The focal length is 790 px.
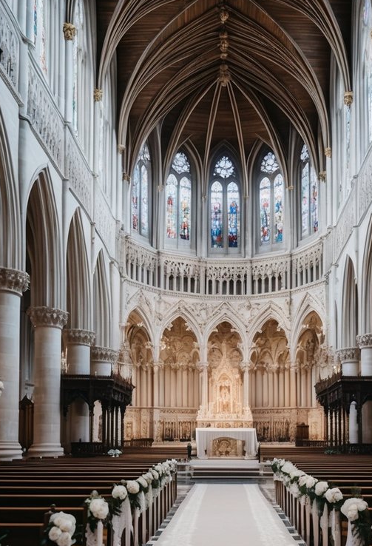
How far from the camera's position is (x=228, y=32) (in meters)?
37.3

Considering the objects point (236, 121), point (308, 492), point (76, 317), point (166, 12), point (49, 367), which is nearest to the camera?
point (308, 492)

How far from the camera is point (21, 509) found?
7.26 metres

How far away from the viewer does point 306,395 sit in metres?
42.2

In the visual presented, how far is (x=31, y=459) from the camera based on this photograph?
62.3ft

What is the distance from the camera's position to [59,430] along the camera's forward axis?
80.6 feet

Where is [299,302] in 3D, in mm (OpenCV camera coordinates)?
(5899, 1513, 40892)

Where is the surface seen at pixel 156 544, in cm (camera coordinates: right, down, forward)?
(-46, 424, 1224)

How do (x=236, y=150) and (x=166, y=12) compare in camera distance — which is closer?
(x=166, y=12)

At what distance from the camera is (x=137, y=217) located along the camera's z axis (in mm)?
42229

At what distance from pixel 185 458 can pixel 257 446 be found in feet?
15.2

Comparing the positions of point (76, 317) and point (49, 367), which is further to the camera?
point (76, 317)

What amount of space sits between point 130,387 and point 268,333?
46.2 feet

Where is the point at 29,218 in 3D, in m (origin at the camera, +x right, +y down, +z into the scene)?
(-4.59, -1.58, 23.68)

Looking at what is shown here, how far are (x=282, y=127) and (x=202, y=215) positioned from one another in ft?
21.4

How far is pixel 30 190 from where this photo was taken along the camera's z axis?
71.0 feet

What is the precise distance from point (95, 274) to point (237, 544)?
21.5 metres

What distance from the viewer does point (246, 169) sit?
148 ft

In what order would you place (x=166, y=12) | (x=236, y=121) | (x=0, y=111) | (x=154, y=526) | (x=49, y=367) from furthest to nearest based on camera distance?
(x=236, y=121)
(x=166, y=12)
(x=49, y=367)
(x=0, y=111)
(x=154, y=526)

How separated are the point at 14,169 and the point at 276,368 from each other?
27.0 meters

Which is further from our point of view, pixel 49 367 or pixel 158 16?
pixel 158 16

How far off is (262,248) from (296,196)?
348 cm

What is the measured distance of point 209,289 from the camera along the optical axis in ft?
142
